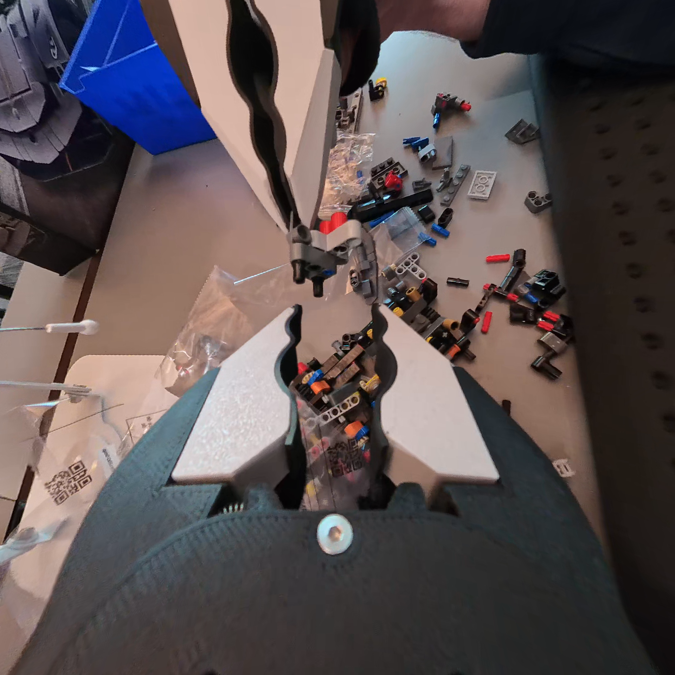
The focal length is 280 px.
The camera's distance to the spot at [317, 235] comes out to 12.1 cm.
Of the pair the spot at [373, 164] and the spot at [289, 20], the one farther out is the spot at [373, 164].
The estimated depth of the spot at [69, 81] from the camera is 31.4 cm.
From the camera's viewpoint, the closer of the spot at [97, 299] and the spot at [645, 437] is the spot at [645, 437].
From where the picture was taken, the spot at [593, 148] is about 19.3 cm away.
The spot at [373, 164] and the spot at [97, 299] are 36.8 cm apart.
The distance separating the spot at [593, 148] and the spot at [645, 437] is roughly 18.7 cm.
